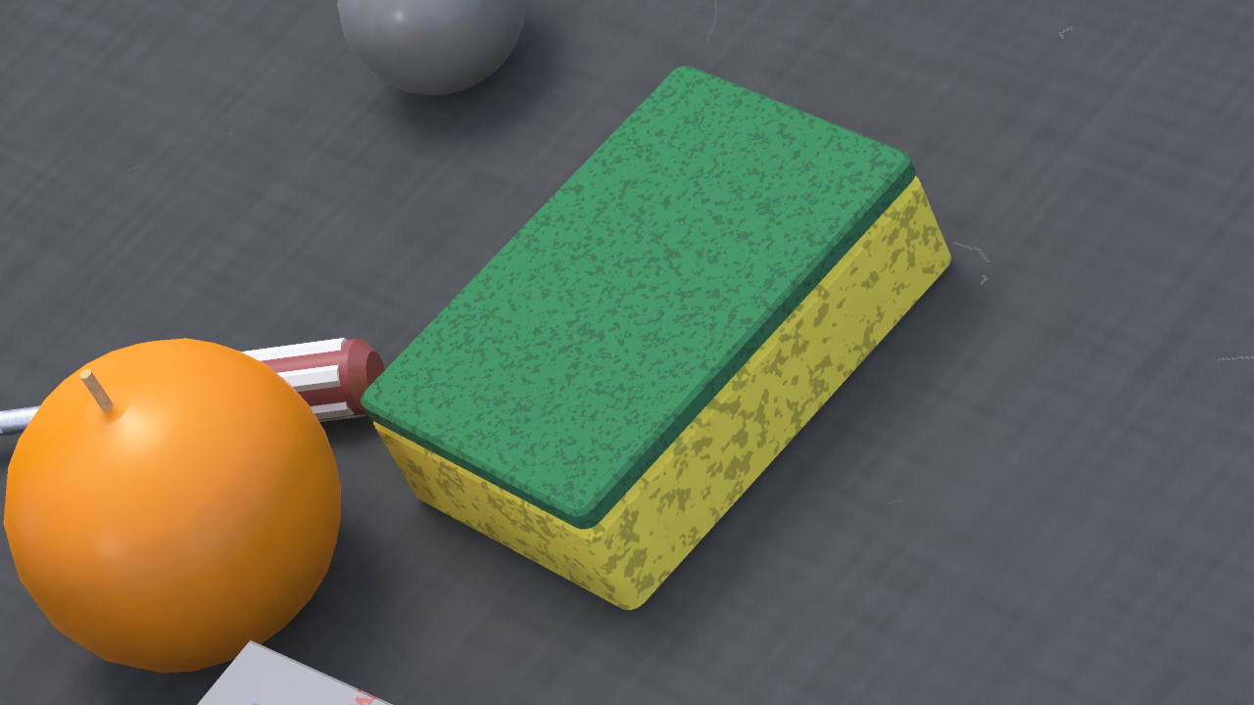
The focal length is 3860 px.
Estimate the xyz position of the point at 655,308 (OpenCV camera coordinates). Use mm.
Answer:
(6, -9, 771)

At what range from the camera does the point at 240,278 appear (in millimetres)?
872

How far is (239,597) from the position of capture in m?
0.759

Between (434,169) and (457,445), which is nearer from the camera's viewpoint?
(457,445)

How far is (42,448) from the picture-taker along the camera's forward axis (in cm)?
76.5

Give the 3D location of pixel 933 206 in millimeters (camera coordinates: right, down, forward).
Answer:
(64, -31, 811)

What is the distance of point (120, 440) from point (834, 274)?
0.145m

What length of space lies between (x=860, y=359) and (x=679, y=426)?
0.169 feet

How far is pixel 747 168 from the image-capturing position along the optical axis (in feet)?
2.589

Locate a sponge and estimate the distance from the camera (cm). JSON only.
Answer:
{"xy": [658, 332], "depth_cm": 76.6}

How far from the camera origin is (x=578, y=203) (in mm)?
800

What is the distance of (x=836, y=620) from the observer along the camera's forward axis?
0.746 meters

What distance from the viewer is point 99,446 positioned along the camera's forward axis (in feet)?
2.482

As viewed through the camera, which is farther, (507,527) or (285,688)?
(507,527)

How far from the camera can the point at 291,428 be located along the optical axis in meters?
0.768

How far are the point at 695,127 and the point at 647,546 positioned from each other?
0.318 ft

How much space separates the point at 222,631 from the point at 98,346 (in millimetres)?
130

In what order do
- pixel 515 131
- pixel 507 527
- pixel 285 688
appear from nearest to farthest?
pixel 285 688, pixel 507 527, pixel 515 131
